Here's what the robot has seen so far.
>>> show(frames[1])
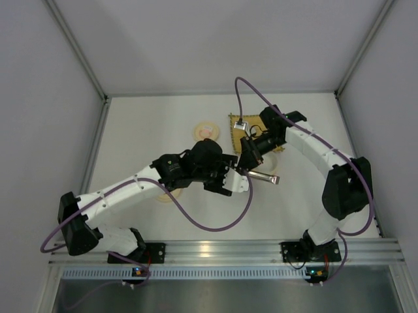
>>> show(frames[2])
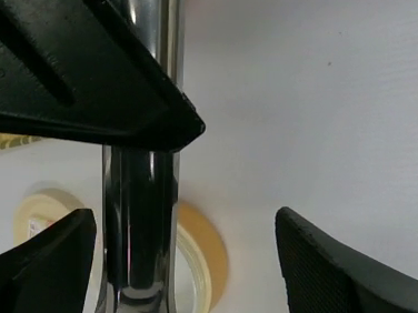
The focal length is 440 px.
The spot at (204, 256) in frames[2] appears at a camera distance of 33.7 centimetres.
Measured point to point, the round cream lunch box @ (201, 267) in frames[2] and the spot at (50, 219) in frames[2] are 19.5 centimetres apart.
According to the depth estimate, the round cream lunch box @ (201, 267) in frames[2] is 33.4 centimetres from the camera.
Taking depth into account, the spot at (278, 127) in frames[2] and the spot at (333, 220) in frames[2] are 7.9 centimetres apart.
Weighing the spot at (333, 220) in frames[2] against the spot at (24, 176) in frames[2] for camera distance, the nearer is the spot at (333, 220) in frames[2].
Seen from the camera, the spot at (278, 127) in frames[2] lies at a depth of 32.9 centimetres.
